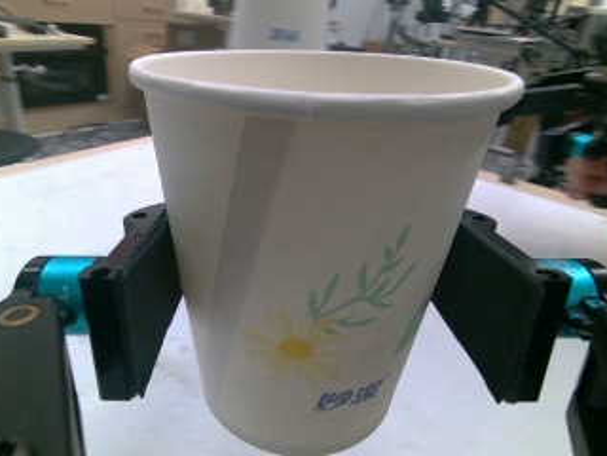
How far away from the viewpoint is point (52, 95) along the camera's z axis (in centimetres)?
234.6

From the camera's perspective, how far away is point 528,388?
0.259ft

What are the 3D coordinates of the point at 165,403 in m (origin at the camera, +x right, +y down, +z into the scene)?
(-0.065, 0.083, 0.190)

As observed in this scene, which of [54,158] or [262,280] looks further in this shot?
[54,158]

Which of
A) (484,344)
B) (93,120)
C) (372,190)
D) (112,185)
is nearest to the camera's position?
(372,190)

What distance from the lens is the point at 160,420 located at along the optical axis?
18.2 cm

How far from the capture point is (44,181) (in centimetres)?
37.7

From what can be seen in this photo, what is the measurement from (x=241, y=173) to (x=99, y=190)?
366 millimetres

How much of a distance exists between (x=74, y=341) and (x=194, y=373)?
70mm

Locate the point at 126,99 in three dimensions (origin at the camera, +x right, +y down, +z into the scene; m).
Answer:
(-1.214, -0.877, 2.713)

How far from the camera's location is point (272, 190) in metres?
0.06

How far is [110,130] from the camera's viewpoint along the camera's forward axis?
2.55 metres

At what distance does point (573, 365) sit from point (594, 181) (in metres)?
0.16

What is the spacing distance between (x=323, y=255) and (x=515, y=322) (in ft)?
0.13

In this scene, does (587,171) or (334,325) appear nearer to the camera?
(334,325)

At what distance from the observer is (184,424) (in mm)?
183

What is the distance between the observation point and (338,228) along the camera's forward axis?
6.2 cm
